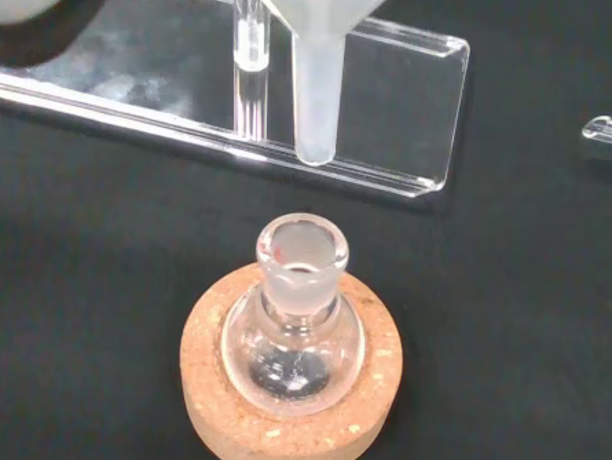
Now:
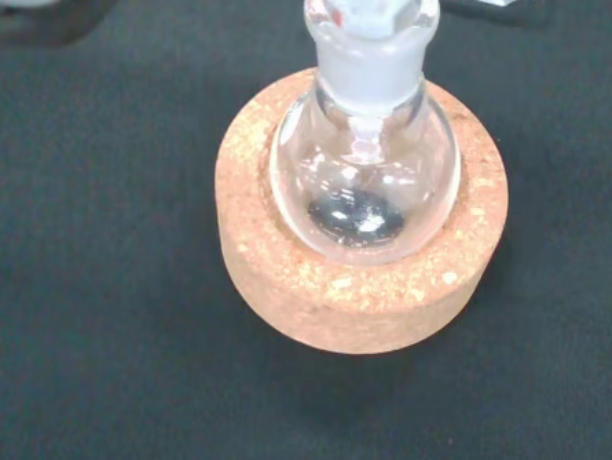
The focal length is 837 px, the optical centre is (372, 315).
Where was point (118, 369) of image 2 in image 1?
out of view
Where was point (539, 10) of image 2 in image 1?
[442, 201]
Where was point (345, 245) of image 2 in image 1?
[278, 401]
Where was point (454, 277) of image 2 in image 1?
[358, 428]
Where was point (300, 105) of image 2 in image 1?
[247, 298]
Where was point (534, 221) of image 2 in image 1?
[431, 372]
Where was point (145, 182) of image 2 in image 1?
[127, 342]
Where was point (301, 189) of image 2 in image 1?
[244, 360]
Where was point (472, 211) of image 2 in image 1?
[374, 376]
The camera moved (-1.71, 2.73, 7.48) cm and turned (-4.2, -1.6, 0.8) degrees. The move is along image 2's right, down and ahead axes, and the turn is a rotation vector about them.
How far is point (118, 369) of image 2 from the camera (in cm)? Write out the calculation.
Same point in image 1: out of view, so can't triangulate
Estimated depth ~ 22.5 cm
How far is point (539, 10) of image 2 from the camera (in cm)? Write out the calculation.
Same point in image 1: (442, 201)
Lens distortion: small
Without the rotation = (442, 201) rotated by (4.2, 1.6, -0.8) degrees = (465, 136)
Disparity in y = 136 - 10 = 126 px
Pixels from centre = 136 - 315 = -179 px
Depth = (focal length * move down - pixels from centre * move ahead) / disparity = (837 * 2.73 - (-179) * 7.48) / 126 = (2285.01 - (-1338.92)) / 126 = 3623.93 / 126 = 28.8 cm
